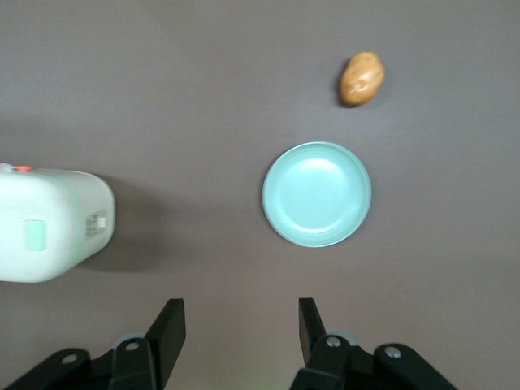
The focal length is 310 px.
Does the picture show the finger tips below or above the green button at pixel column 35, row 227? below
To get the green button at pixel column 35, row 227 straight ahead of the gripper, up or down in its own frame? down
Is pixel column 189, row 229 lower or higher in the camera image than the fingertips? higher
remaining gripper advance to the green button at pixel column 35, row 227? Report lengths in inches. 11 inches
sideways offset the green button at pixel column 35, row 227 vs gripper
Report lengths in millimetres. 313 millimetres to the left
